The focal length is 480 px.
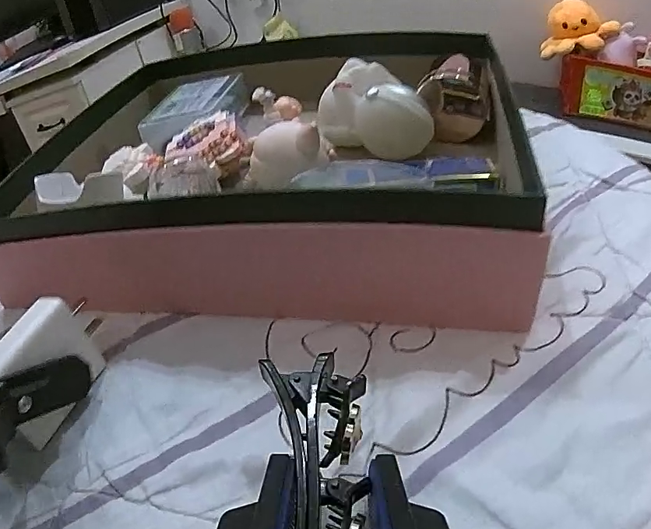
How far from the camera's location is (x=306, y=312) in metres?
0.190

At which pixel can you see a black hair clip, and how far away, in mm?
(318, 516), 96 mm

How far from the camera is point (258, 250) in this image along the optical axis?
0.571 feet

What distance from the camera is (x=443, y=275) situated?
16.4cm

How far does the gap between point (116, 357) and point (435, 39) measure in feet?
0.963

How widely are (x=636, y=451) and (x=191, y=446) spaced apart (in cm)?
15.2

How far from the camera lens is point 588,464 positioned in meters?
0.124

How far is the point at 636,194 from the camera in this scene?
0.747 feet

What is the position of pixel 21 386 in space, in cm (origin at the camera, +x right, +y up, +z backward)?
(-10.7, -3.8, -14.0)

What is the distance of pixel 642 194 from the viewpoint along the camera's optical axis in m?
0.228

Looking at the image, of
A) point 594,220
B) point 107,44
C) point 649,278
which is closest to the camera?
point 649,278

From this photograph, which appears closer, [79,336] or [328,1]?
[79,336]

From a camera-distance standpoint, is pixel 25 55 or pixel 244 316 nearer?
pixel 244 316

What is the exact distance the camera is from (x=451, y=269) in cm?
16.2

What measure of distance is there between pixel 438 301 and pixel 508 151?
96mm

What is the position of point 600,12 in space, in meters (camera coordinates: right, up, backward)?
(0.713, 0.710, -1.003)

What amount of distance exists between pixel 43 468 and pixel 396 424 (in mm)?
137

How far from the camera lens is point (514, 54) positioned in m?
1.172
